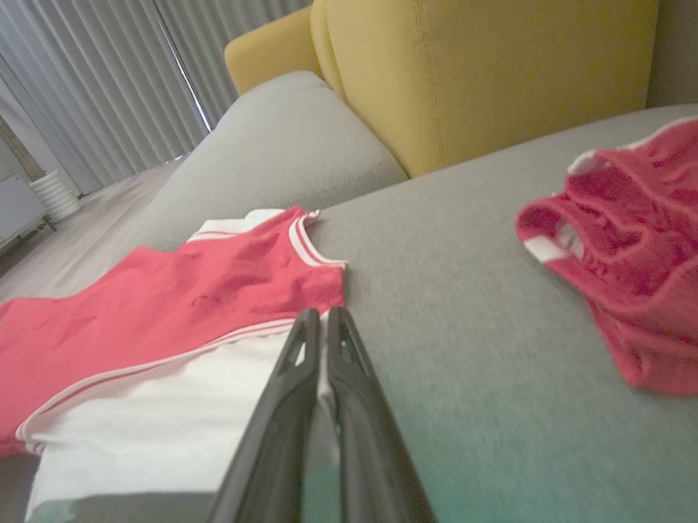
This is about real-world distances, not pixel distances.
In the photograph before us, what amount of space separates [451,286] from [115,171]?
421.8 centimetres

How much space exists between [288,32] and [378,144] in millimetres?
2191

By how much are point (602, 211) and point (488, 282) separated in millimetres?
65

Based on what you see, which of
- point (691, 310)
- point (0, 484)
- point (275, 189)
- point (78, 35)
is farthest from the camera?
point (78, 35)

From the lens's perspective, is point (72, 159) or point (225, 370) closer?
point (225, 370)

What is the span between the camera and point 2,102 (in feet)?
9.332

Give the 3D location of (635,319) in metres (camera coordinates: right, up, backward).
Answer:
(0.107, -0.022, -0.139)

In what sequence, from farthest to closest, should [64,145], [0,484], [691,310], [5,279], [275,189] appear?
[64,145] → [5,279] → [275,189] → [0,484] → [691,310]

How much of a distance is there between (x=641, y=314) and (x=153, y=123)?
4.025 m

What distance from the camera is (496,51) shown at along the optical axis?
44.6 cm

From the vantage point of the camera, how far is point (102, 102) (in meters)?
3.232

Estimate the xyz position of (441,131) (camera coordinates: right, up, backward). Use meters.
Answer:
(0.122, 0.173, -0.502)

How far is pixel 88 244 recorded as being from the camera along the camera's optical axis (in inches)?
79.80

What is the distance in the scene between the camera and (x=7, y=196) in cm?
231.5

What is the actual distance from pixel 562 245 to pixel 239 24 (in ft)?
12.086

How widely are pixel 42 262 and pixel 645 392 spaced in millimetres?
2748

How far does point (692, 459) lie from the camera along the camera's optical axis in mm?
121

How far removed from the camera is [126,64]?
3121 millimetres

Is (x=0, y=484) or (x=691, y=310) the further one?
(x=0, y=484)

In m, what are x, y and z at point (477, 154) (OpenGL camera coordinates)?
(0.172, 0.144, -0.511)

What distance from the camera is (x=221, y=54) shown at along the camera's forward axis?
320.1 centimetres

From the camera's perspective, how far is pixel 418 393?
6.51 inches

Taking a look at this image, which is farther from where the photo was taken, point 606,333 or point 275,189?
point 275,189
